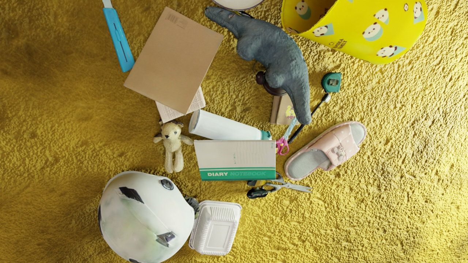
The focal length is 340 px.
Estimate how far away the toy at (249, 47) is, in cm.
77.5
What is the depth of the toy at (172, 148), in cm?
86.2
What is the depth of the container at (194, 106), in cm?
80.7
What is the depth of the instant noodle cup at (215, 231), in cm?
99.6
